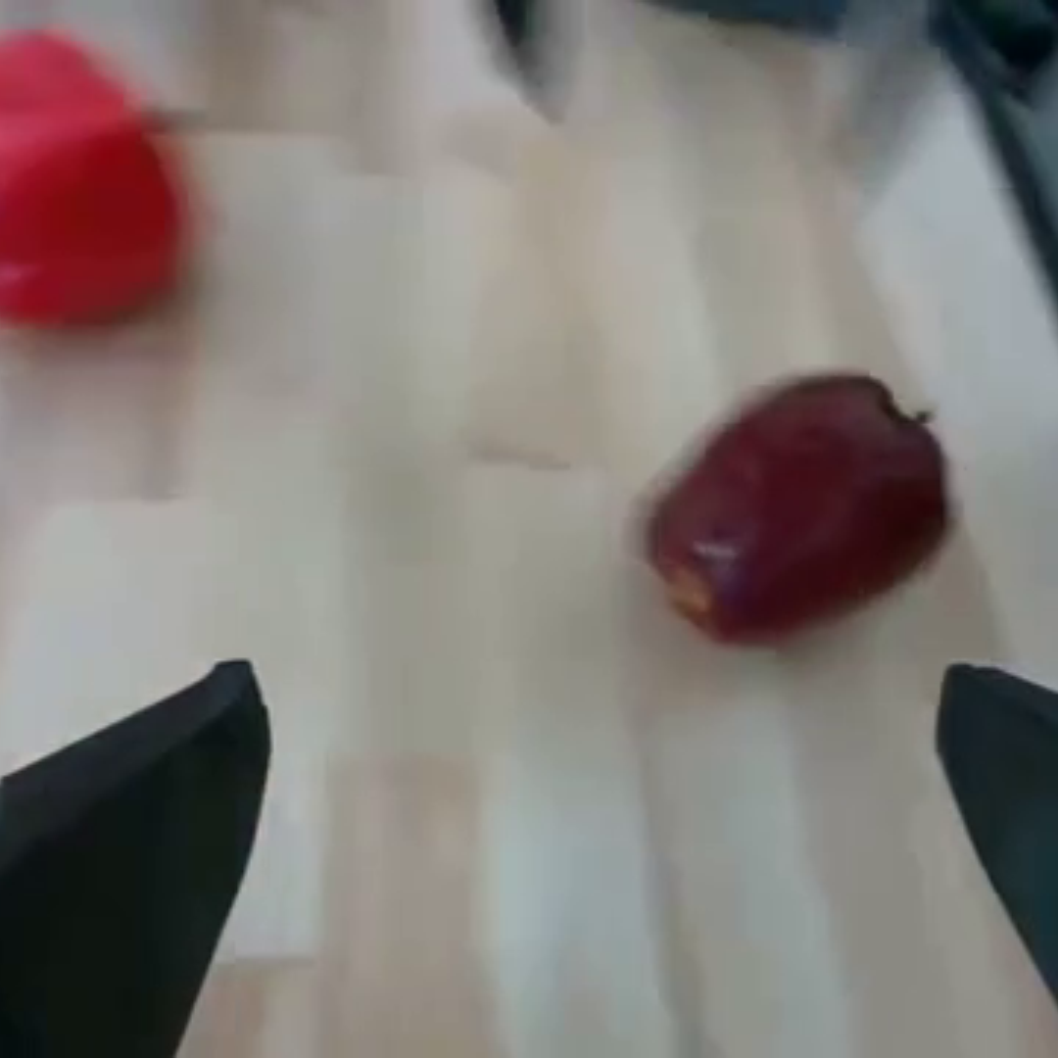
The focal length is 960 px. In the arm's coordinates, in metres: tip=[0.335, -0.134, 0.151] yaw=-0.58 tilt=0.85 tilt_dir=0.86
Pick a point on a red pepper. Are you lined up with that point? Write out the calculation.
Red pepper: pixel (22, 216)
Spot straight below the gripper: (474, 899)
Offset right in the picture ≈ -0.137 m
Offset up in the picture ≈ 0.167 m
Picture right, in the arm's axes = (cos(yaw), sin(yaw)) = (cos(-0.58), sin(-0.58)) = (0.836, -0.548)
Picture up, in the arm's axes = (-sin(yaw), cos(yaw)) = (0.548, 0.836)
Move = offset right · picture right + offset up · picture up = -0.137 · (0.836, -0.548) + 0.167 · (0.548, 0.836) = (-0.023, 0.215) m
New position = tip + move = (0.335, -0.134) + (-0.023, 0.215) = (0.312, 0.081) m
Distance to move = √((-0.023)² + 0.215²) = 0.216 m
Lined up (within 0.02 m)? 0.216 ≥ 0.02, so no
